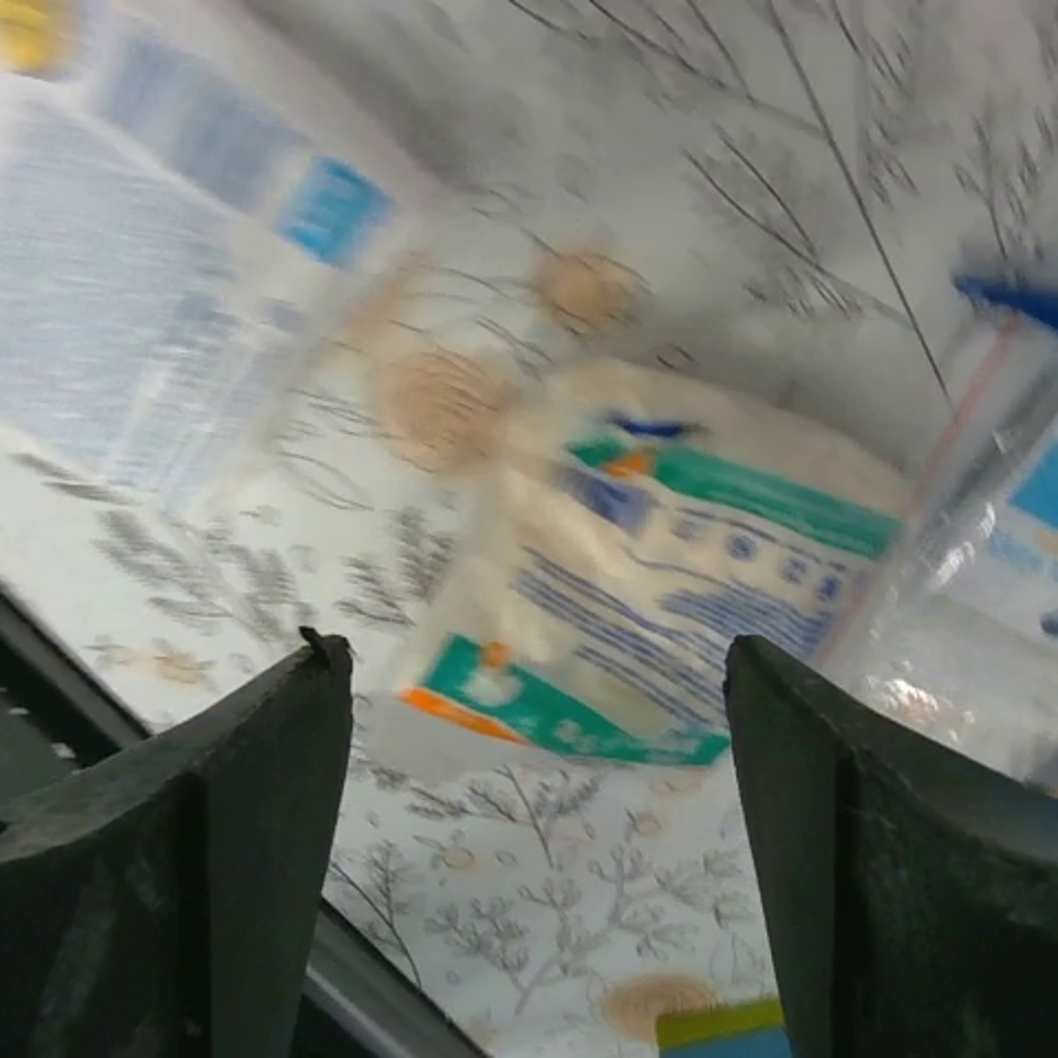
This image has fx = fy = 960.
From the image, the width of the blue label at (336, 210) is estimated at 0.5 inches.
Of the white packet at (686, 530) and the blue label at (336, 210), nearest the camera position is the blue label.
